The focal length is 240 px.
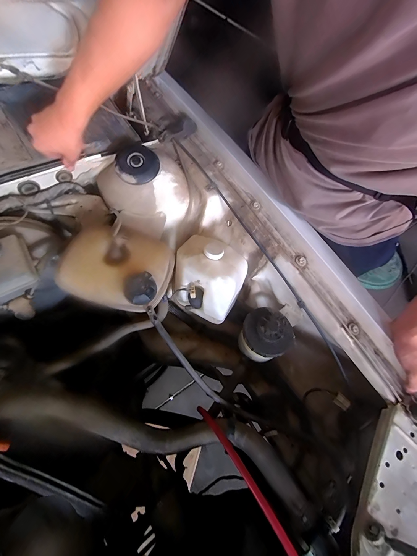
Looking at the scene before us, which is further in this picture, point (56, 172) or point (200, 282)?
point (56, 172)

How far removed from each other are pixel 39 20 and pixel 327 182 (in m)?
0.59

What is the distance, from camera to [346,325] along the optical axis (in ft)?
1.57

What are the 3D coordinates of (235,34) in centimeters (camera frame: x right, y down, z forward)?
(8.4, -75.8, 75.8)

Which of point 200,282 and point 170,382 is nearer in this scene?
point 200,282

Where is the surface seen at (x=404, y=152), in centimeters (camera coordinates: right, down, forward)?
(22.7, -14.5, 28.1)

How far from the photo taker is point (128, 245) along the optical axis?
0.49m

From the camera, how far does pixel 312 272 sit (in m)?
0.51

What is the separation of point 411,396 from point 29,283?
71.8 cm

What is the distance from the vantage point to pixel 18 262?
1.408 feet

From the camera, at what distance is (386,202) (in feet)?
1.37

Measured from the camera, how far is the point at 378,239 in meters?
0.46

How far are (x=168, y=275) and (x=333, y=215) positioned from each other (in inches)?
13.07

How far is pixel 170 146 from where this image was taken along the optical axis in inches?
24.93

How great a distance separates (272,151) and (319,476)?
70.8 centimetres

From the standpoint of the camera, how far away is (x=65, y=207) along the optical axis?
577mm

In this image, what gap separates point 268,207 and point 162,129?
1.211 feet

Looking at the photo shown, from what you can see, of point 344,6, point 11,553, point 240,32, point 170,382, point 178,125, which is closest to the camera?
point 344,6

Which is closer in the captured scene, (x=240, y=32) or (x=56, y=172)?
(x=56, y=172)

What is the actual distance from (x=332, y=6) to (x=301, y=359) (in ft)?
2.14

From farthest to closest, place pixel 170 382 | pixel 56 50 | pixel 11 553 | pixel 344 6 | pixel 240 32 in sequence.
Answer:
pixel 170 382 → pixel 240 32 → pixel 56 50 → pixel 11 553 → pixel 344 6

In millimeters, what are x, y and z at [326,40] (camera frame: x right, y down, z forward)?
(118, -239, 244)

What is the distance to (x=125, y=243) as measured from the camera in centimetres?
49.0
